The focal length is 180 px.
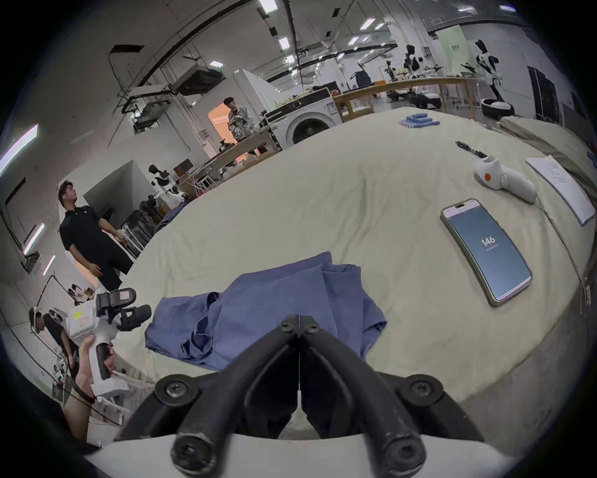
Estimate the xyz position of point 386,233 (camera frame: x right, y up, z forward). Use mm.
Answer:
(126, 8, 235)

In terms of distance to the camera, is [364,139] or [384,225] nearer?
[384,225]

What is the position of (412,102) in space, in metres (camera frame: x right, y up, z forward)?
(2.545, 3.035, 2.604)

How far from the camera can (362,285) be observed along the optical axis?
0.656 ft

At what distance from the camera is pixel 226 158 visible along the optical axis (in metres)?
1.609

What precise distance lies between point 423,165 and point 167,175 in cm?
460.3

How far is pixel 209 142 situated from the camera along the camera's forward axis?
5415 millimetres

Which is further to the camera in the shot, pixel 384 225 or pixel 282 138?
pixel 282 138

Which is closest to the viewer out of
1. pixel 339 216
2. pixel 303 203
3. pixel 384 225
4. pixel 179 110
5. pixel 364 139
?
pixel 384 225

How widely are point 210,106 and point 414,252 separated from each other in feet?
24.360

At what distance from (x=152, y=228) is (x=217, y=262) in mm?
5611

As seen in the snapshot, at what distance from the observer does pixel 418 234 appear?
8.08 inches

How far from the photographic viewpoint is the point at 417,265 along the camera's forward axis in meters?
0.180

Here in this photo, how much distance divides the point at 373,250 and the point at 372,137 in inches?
20.54

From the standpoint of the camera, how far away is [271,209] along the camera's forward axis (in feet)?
1.467

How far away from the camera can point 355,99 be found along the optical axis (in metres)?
1.182

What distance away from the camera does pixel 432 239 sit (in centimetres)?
18.9

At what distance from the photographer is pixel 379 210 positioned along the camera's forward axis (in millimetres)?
272

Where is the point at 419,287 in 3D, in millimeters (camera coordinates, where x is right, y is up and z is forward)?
(134, -53, 162)

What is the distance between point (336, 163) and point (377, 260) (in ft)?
1.199

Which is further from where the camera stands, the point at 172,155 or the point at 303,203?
the point at 172,155

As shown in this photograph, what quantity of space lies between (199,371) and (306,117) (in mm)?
1664

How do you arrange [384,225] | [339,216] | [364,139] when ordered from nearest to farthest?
[384,225], [339,216], [364,139]
